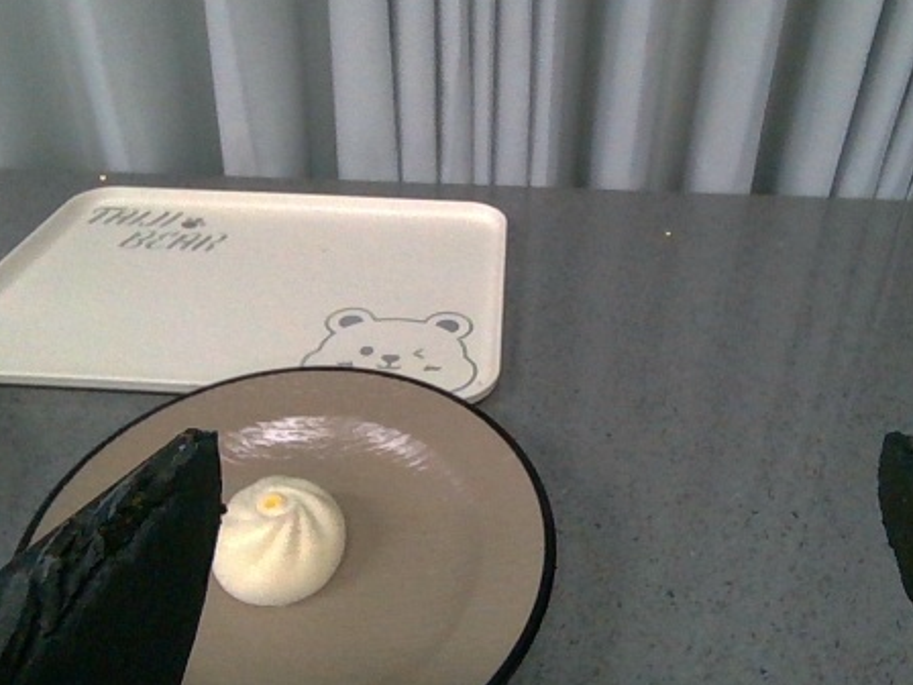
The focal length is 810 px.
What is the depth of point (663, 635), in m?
0.345
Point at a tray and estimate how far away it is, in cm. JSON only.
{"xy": [143, 290], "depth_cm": 58.4}
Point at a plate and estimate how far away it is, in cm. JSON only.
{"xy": [422, 622], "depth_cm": 33.6}
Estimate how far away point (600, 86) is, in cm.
71.9
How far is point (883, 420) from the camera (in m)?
0.473
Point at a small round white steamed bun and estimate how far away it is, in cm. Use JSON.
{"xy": [278, 551], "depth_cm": 33.1}
